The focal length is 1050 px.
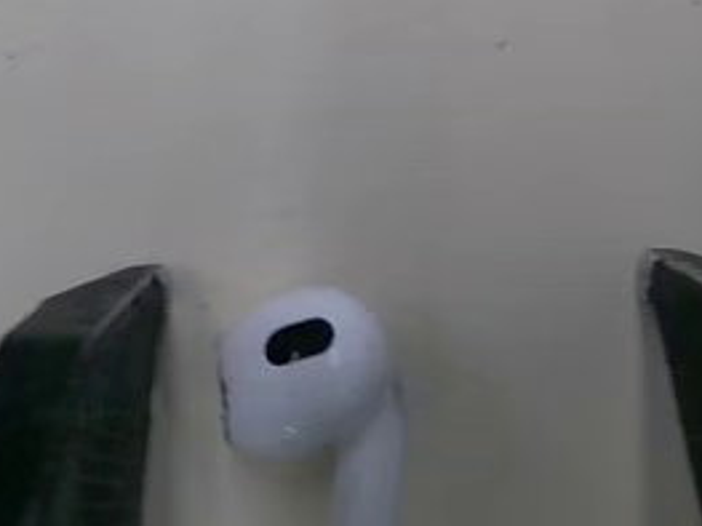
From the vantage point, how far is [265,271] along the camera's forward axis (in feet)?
0.344

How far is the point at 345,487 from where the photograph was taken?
0.328ft

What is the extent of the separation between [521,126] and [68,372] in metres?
0.051

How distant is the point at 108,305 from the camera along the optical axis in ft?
0.323

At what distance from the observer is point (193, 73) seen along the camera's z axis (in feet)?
0.350

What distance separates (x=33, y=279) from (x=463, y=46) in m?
0.050

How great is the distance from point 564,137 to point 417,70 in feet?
0.054

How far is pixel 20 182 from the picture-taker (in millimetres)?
106

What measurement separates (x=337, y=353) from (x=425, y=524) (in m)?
0.020

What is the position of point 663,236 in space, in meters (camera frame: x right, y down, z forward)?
(0.032, -0.003, 0.107)

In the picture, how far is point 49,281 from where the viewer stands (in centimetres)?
10.4

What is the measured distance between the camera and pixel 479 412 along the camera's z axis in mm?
104

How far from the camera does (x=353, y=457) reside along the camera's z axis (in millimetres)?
100

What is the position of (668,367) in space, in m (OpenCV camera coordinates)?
(0.031, 0.010, 0.104)

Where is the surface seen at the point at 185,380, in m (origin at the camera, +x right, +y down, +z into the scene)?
(-0.017, 0.012, 0.105)

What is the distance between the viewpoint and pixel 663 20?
0.355 ft

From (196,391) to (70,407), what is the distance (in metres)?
0.025
